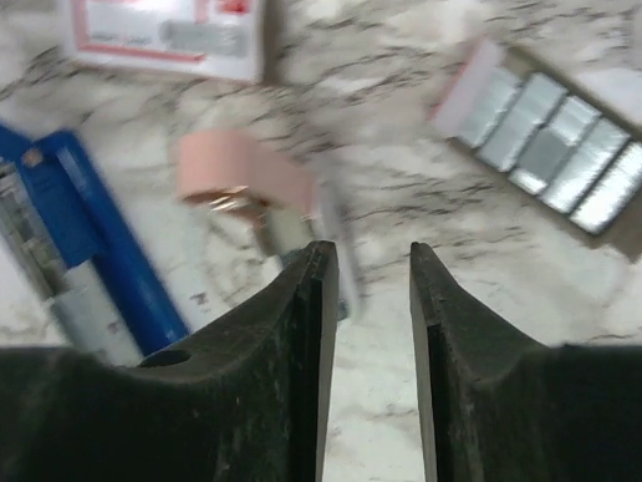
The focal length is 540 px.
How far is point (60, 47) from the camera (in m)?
0.197
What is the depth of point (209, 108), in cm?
19.9
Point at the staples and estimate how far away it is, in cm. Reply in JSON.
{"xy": [558, 143], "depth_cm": 18.4}
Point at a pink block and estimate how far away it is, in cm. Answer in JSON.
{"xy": [239, 170], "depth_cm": 13.3}
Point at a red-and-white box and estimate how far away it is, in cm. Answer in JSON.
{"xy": [163, 18], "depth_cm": 17.5}
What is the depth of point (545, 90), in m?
0.180
